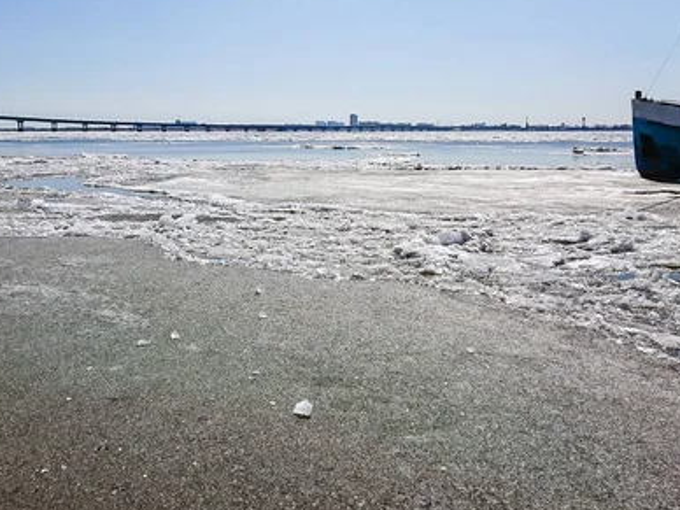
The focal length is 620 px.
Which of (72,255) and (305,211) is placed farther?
(305,211)

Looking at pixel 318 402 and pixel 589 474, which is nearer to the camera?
pixel 589 474

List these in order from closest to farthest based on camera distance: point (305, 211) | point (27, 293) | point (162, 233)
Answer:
1. point (27, 293)
2. point (162, 233)
3. point (305, 211)

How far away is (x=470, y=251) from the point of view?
8.44m

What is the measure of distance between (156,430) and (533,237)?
7568 millimetres

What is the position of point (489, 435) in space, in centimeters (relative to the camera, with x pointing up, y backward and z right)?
(-91, -333, 76)

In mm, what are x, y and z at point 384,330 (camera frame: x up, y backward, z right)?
(-588, -5040, 346)

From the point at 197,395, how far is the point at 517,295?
356cm

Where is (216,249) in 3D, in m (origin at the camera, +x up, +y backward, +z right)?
(0.08, -8.44, -1.69)

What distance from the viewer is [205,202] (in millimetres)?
14278

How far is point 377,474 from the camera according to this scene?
293cm

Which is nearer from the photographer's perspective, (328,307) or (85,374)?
(85,374)

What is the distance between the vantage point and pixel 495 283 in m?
6.69

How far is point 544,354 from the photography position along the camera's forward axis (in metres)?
4.53

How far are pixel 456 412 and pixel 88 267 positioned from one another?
512cm

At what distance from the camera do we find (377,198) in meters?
15.8

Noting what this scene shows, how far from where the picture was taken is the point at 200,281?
6.58m

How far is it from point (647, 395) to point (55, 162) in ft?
102

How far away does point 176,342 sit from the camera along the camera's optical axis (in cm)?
464

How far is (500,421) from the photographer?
11.5 feet

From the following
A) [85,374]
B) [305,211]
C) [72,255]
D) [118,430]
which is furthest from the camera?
[305,211]

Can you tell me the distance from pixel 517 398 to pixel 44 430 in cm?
262

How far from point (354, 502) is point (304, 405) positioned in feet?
3.11
